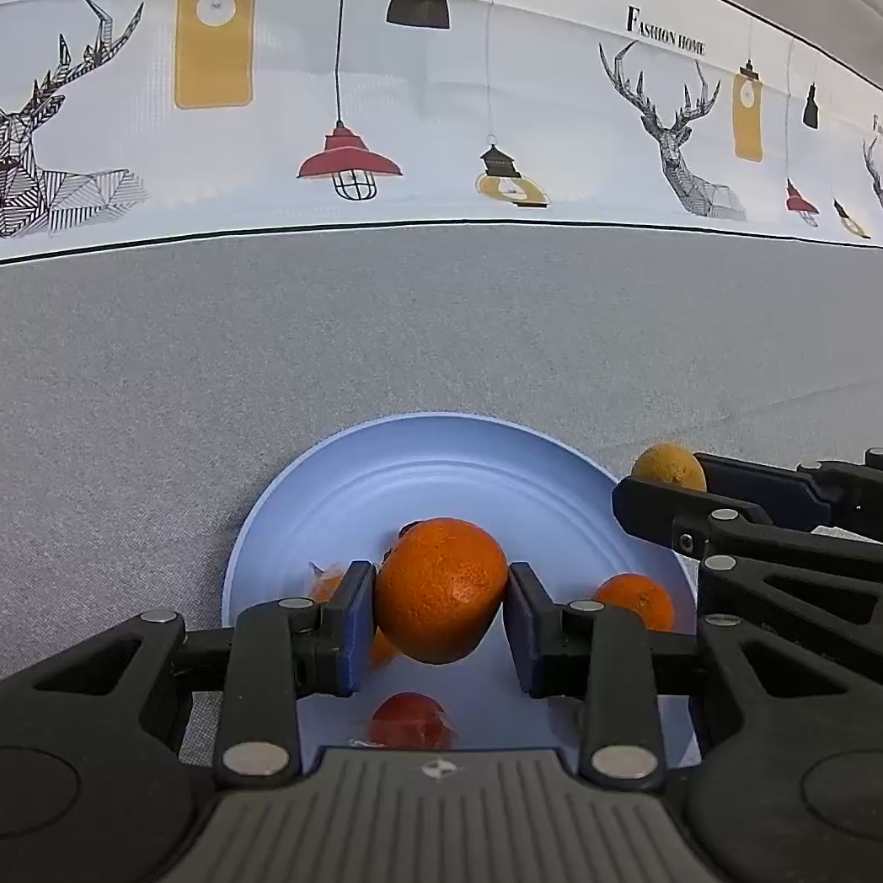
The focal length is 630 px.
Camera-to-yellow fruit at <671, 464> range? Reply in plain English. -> Estimated at 19.4 centimetres.
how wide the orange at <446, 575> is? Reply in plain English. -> Just about 2.9 centimetres.
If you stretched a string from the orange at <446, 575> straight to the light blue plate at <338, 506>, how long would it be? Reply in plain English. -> Looks like 13.7 centimetres.
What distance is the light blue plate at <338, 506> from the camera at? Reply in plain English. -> I'd say 26.5 centimetres.
